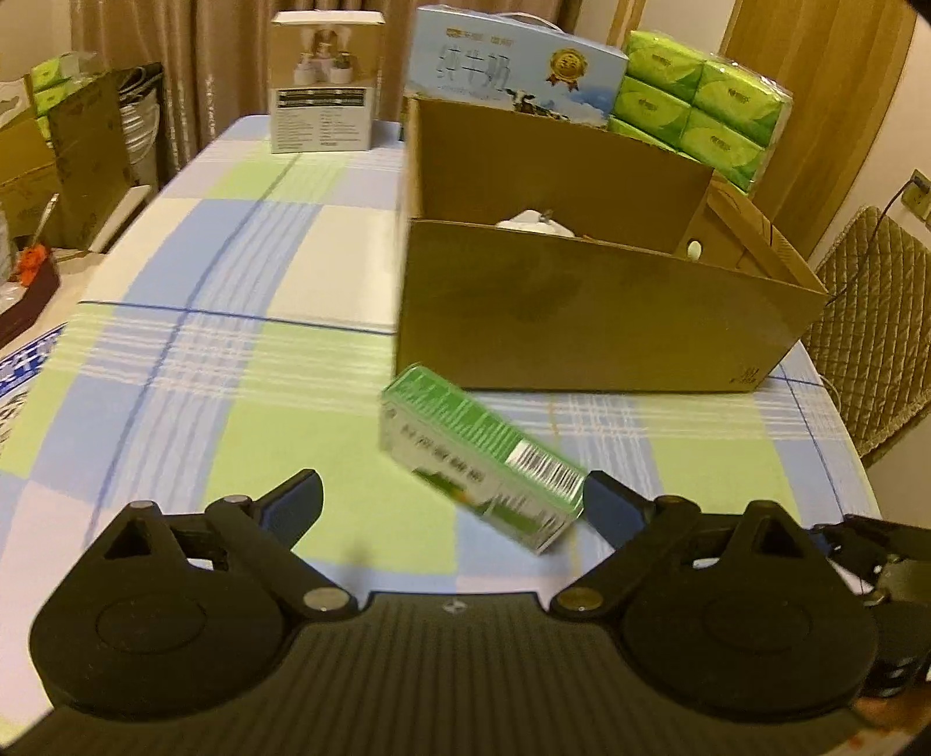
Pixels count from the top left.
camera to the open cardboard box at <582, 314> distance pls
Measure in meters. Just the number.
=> 0.245
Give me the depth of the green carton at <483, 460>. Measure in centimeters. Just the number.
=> 20.3
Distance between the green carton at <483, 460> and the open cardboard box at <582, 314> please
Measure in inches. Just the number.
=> 4.1
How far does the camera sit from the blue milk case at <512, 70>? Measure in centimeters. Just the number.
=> 44.9
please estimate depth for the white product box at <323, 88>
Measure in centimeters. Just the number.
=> 42.8
